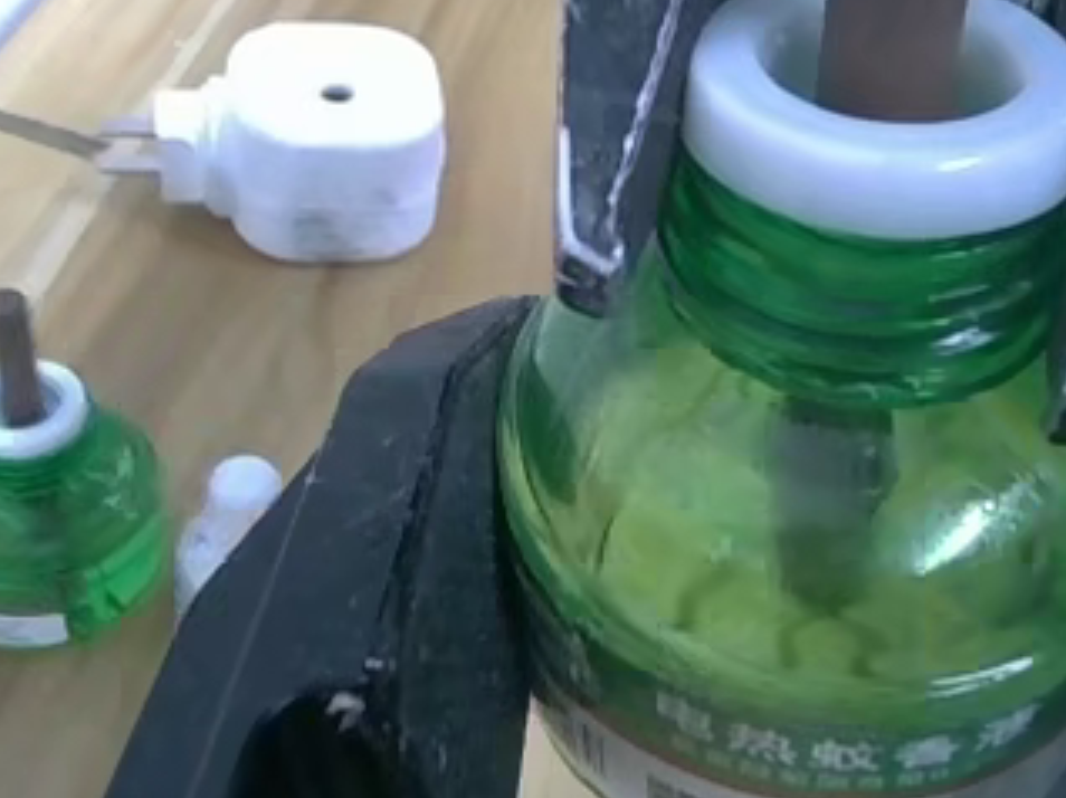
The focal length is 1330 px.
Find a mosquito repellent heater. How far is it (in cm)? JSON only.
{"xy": [326, 132], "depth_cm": 31.0}
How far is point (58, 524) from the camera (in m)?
0.237
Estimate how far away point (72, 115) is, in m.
0.351
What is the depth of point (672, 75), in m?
0.073
